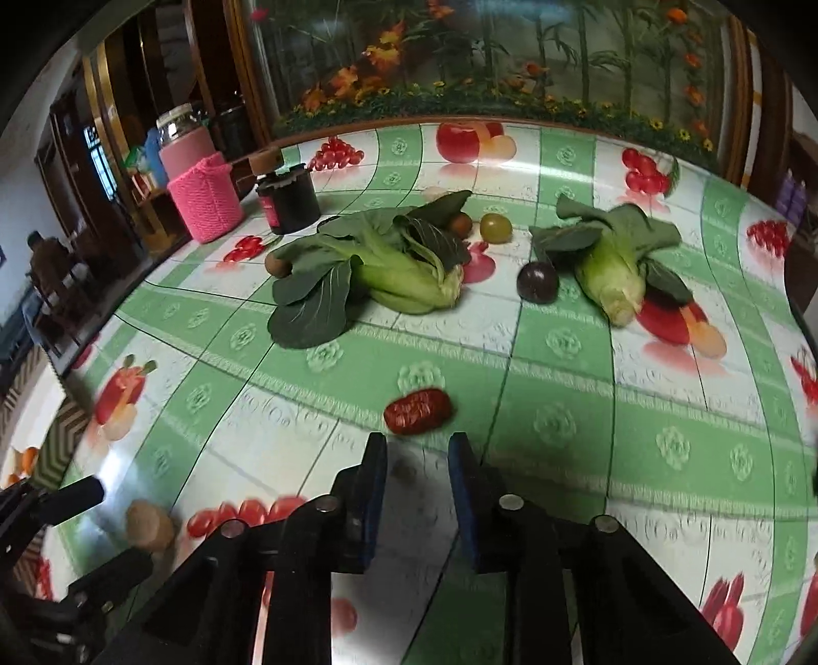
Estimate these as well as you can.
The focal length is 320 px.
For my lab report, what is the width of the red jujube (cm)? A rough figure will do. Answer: Roughly 2 centimeters
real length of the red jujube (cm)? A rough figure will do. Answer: Roughly 3 centimeters
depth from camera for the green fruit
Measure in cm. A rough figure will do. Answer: Roughly 22 centimeters
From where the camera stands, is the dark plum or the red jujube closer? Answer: The red jujube
